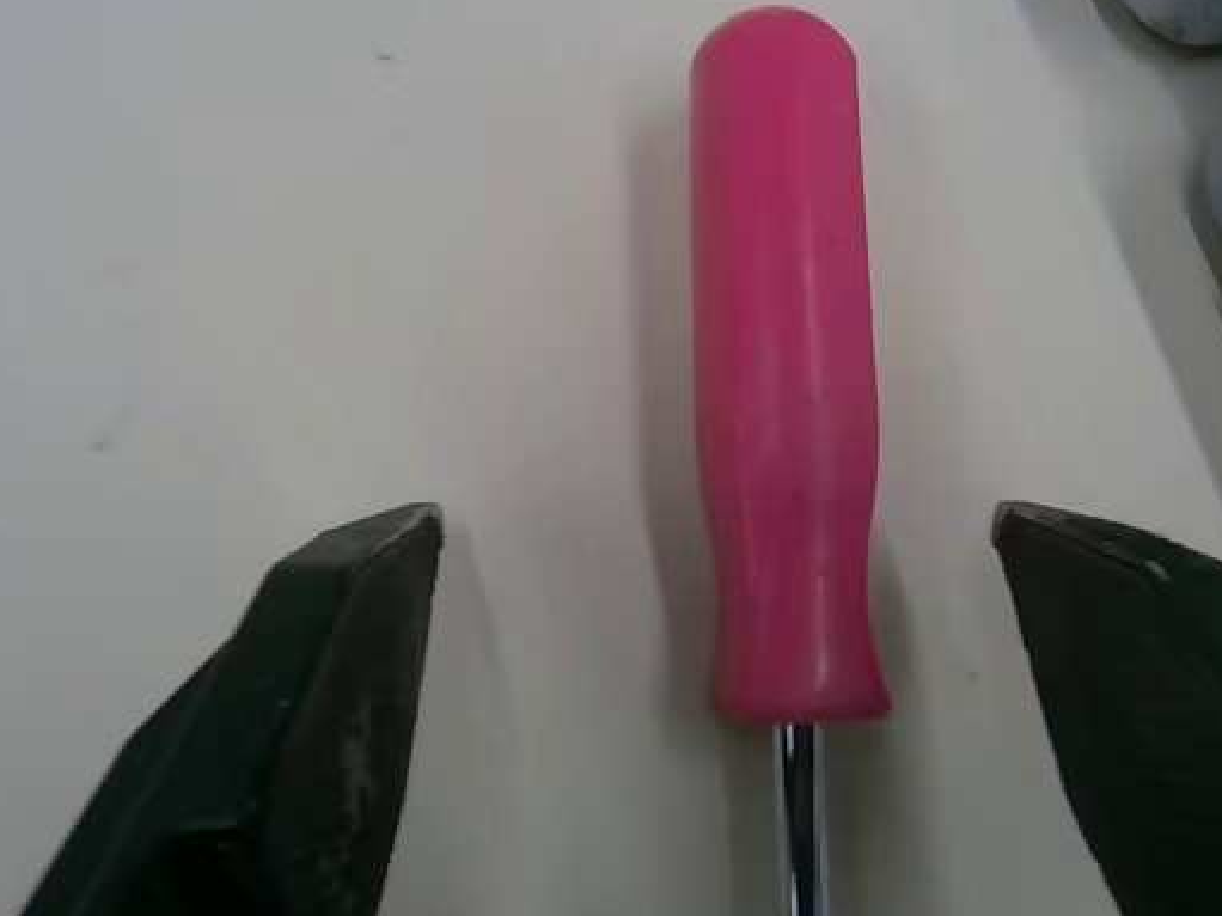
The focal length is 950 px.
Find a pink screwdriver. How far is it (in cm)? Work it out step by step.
Position in the image: (778, 216)
Endpoints: (707, 515), (870, 508)
Size in pixels = sqrt((870 - 707)^2 + (515 - 508)^2) = 163 px
True size: about 1.7 cm
Depth = focal length * true size / size in pixels = 950 * 1.7 / 163 = 9.9 cm
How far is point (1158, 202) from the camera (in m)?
0.13
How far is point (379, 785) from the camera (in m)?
0.08
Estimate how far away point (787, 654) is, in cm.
9.6
